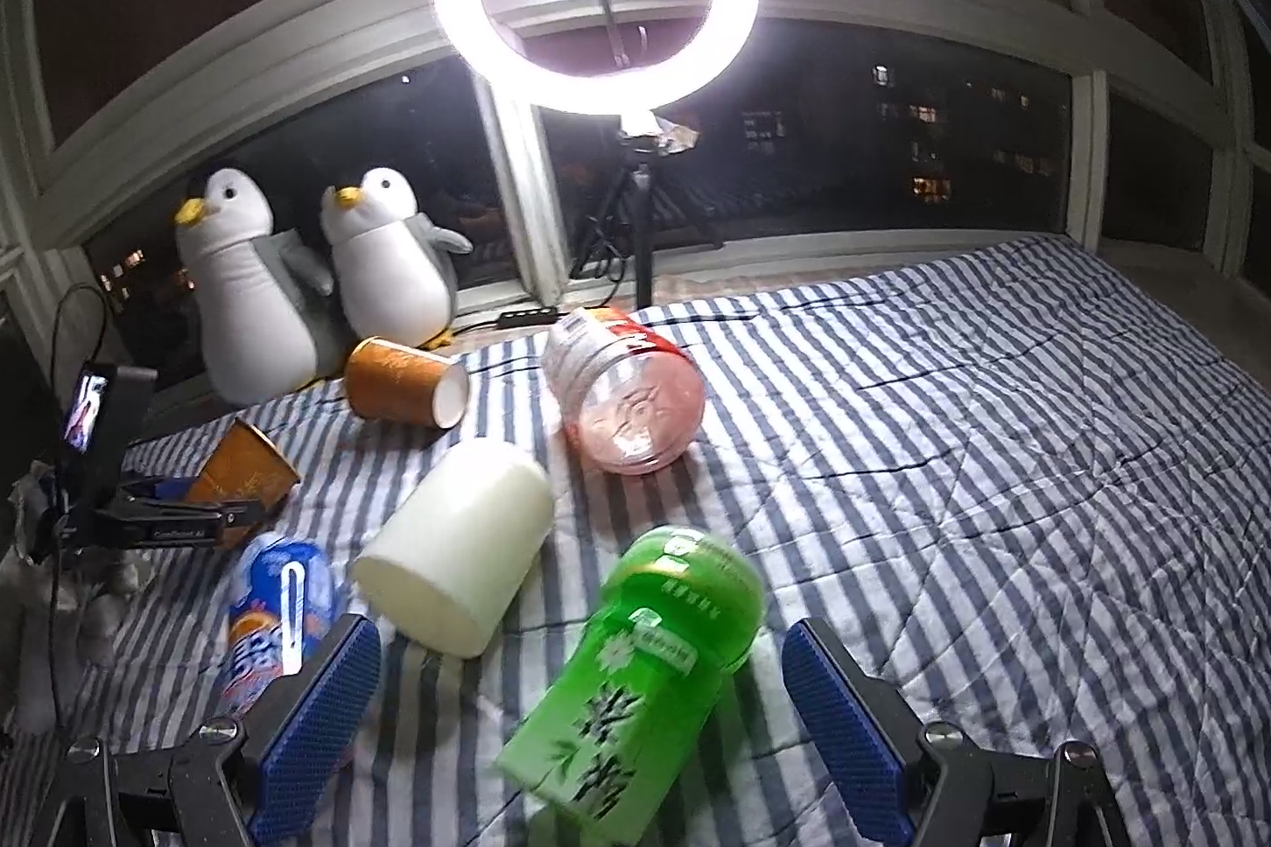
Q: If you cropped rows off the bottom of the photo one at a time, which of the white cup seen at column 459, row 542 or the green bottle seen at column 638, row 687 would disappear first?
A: The green bottle.
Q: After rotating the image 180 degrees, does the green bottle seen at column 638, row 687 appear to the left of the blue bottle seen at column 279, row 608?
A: Yes.
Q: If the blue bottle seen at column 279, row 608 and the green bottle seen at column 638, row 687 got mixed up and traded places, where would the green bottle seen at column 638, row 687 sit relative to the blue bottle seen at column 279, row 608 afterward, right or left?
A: Left.
